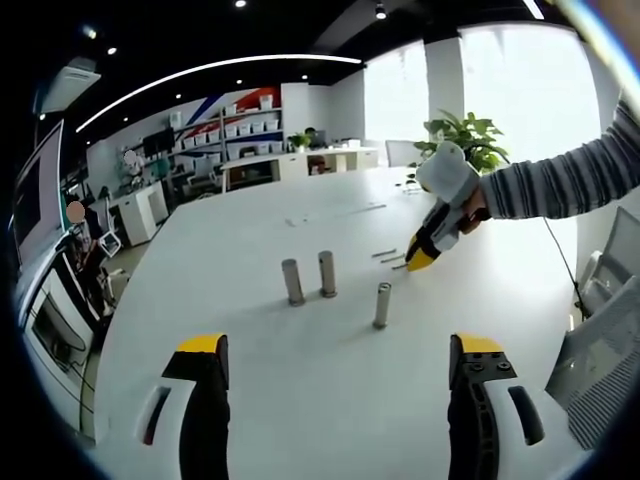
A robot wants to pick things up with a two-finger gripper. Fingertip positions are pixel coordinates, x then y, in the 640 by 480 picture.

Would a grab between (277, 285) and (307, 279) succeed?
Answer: Yes

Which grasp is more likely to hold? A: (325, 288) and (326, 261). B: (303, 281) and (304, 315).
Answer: A

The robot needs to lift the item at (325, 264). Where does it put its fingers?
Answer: [[312, 274], [341, 272]]

